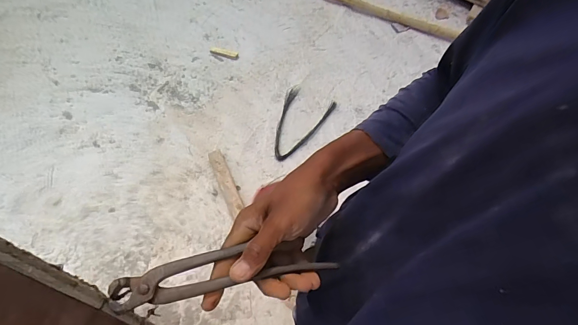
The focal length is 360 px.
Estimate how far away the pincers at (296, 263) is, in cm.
36.2
